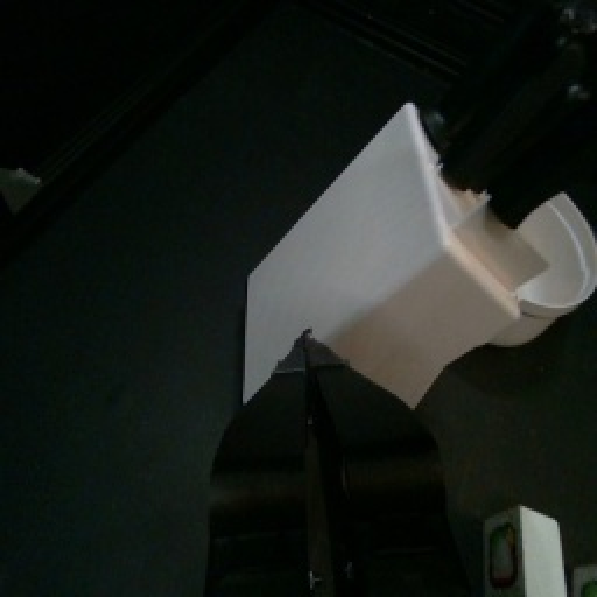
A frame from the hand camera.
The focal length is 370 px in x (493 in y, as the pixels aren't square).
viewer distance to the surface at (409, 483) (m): 0.07
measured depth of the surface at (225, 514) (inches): 3
